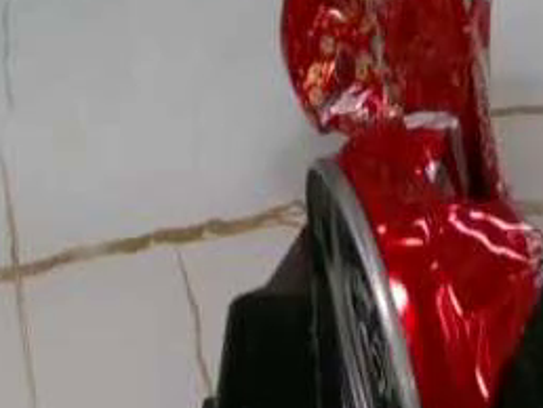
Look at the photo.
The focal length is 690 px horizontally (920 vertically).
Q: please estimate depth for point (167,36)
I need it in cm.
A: 24.1 centimetres
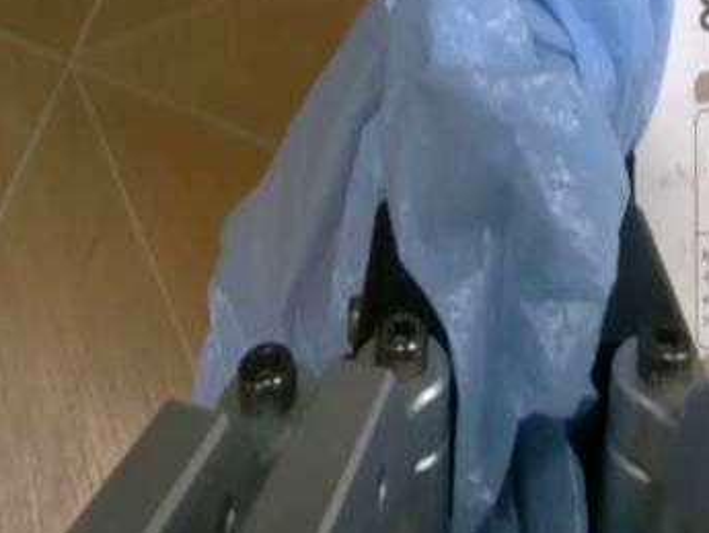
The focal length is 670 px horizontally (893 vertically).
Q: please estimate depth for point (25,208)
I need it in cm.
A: 34.4 centimetres
